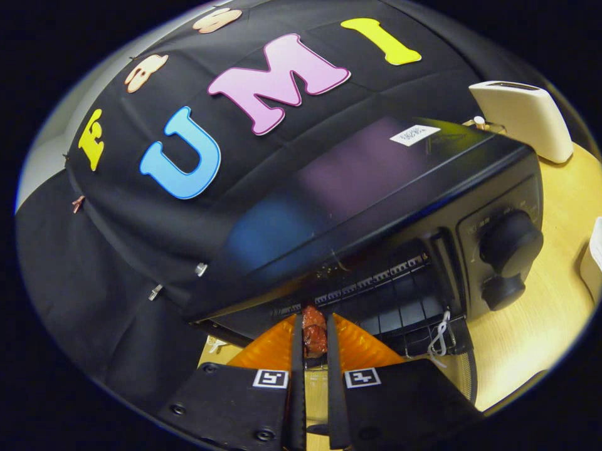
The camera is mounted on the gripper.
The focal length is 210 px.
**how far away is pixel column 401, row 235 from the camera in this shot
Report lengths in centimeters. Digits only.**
8.1

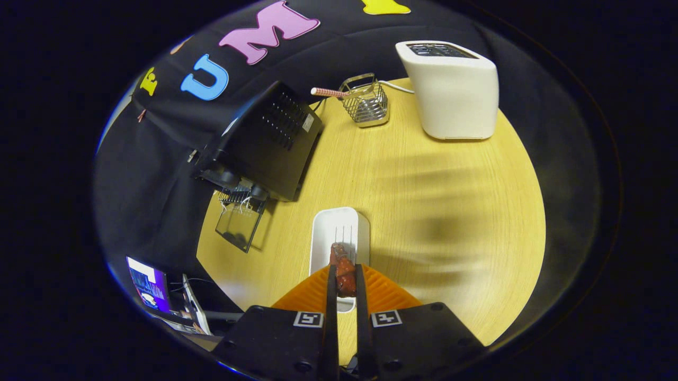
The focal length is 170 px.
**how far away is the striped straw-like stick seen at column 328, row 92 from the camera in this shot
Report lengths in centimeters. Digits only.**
25.8

